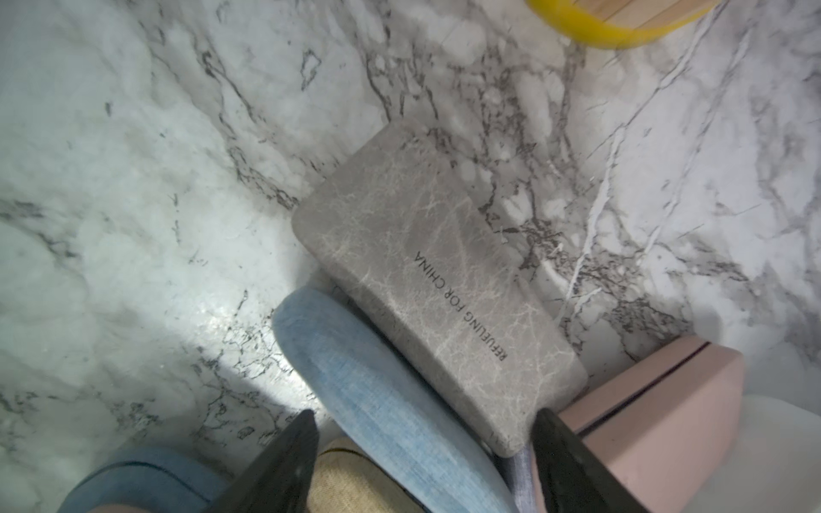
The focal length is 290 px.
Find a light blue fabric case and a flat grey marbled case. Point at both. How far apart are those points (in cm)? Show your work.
Light blue fabric case: at (377, 391), depth ≈ 10.4 cm
Flat grey marbled case: at (435, 289), depth ≈ 12.6 cm
Gap across the image ≈ 3.9 cm
Depth gap = 12.6 - 10.4 = 2.2 cm
Total distance = sqrt(gap across the image^2 + depth gap^2) = sqrt(3.9^2 + 2.2^2) = 4.5 cm
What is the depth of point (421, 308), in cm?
12.7
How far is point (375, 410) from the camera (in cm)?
10.5
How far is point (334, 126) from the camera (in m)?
0.137
